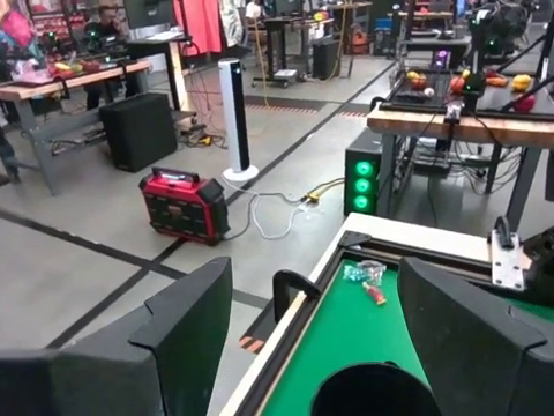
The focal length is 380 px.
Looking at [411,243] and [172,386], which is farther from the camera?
[411,243]

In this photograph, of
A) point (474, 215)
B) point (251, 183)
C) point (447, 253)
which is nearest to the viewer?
point (447, 253)

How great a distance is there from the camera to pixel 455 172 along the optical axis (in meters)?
2.67

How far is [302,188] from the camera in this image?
2.93 meters

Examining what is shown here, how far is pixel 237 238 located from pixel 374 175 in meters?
0.94

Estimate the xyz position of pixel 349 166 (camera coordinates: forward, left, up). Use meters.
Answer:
(2.344, -0.453, 0.257)

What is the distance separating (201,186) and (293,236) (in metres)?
0.65

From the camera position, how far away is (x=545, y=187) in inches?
94.21

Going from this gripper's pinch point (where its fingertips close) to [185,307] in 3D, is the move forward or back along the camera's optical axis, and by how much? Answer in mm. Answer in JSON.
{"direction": "back", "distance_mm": 36}

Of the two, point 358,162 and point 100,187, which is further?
point 100,187

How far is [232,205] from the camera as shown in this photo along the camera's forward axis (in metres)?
2.78

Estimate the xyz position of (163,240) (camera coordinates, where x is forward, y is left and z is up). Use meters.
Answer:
(2.423, 0.731, -0.212)

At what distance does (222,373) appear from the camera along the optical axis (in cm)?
152.3

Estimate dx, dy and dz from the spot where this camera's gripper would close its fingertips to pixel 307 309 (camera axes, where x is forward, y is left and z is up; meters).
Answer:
(0.542, -0.041, -0.156)

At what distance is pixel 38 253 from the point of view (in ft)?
7.78

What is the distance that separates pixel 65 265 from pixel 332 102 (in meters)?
3.88

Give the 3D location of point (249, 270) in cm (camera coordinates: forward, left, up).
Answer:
(210.5, 15.2, -35.3)

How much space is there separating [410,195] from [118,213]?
210.7 cm

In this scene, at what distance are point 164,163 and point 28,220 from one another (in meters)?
1.20

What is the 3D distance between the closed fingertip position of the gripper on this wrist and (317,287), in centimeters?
57.5

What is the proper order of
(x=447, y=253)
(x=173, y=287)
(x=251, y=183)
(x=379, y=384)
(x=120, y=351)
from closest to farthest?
(x=120, y=351)
(x=173, y=287)
(x=379, y=384)
(x=447, y=253)
(x=251, y=183)

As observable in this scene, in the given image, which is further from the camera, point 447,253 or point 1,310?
point 1,310

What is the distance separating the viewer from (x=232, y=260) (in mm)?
2202

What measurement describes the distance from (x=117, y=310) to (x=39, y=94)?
1.59 meters

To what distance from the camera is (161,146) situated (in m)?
3.56

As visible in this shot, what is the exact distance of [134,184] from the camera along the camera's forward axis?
3190mm

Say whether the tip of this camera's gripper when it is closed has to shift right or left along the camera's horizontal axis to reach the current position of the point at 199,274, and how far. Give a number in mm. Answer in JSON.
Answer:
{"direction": "left", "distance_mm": 32}
